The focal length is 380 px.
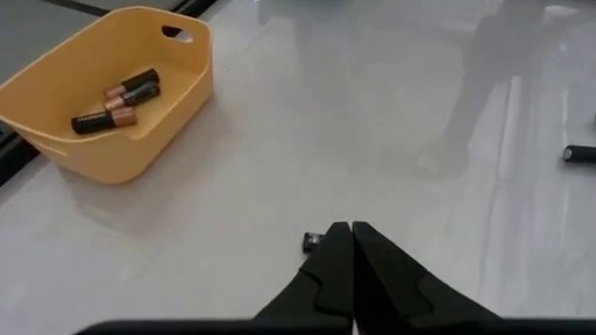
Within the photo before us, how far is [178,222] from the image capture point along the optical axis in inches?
10.50

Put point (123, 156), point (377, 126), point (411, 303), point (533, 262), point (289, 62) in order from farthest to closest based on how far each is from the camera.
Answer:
point (289, 62), point (377, 126), point (123, 156), point (533, 262), point (411, 303)

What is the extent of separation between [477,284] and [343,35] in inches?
11.47

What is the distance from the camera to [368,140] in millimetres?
315

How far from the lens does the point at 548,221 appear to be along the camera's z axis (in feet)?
0.857

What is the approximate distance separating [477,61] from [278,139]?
22.9 cm

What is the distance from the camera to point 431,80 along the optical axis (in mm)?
363

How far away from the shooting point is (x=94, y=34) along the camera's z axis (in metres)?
0.325

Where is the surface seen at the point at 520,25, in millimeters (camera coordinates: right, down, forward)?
(258, -165, 425)

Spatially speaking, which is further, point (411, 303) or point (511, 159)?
point (511, 159)

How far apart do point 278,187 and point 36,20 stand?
236.3 cm

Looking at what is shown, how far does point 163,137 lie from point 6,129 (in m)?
0.124

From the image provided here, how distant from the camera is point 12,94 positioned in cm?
27.5

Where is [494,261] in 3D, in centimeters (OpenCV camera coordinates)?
(13.1, 6.2, 24.3)

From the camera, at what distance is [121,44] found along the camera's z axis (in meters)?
0.350

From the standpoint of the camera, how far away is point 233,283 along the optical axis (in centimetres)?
23.8

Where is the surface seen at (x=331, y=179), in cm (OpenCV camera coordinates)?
(2.6, 0.9, 28.9)

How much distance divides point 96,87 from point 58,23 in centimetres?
210.4

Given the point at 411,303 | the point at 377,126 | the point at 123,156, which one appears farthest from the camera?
the point at 377,126

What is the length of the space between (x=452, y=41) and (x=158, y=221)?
347 mm

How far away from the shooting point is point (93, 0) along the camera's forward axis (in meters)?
2.165

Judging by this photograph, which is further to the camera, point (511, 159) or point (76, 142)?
point (511, 159)

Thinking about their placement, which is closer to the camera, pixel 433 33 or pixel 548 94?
pixel 548 94
